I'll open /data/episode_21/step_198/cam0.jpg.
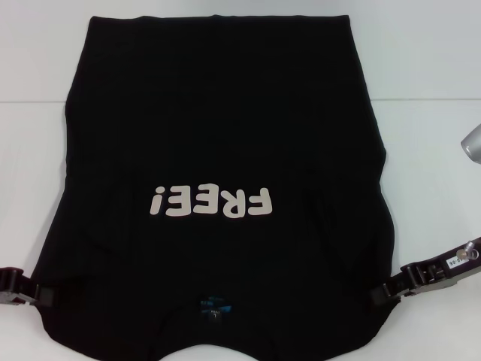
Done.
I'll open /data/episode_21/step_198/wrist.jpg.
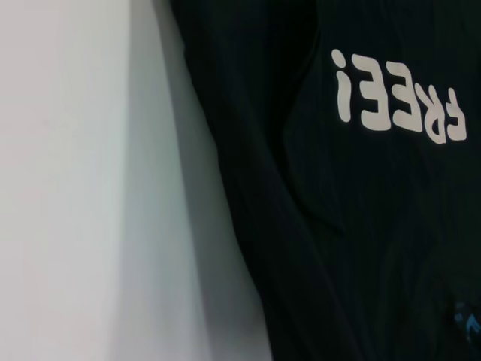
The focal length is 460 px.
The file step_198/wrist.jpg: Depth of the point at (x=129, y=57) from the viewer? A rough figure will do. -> approximately 20 cm
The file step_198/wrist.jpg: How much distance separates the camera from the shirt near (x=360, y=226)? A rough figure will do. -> approximately 27 cm
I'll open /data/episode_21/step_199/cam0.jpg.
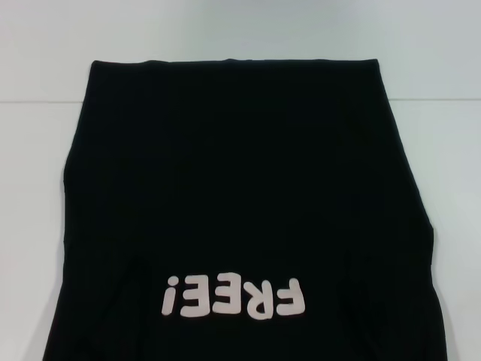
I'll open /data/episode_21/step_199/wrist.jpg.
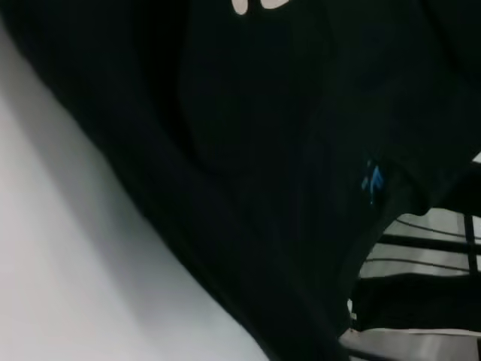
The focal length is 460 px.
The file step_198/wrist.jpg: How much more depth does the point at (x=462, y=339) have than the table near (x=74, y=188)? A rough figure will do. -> approximately 13 cm
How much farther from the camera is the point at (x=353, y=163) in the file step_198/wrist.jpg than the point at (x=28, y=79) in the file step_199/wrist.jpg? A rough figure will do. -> 14 cm
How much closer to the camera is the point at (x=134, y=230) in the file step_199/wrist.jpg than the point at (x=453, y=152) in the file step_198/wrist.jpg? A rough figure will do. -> 19 cm
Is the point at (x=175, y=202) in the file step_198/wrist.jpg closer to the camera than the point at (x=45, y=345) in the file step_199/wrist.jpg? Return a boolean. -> false
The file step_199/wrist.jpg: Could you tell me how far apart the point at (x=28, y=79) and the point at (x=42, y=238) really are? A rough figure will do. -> approximately 5 cm
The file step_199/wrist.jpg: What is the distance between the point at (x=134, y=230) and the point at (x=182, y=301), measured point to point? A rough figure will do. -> approximately 4 cm
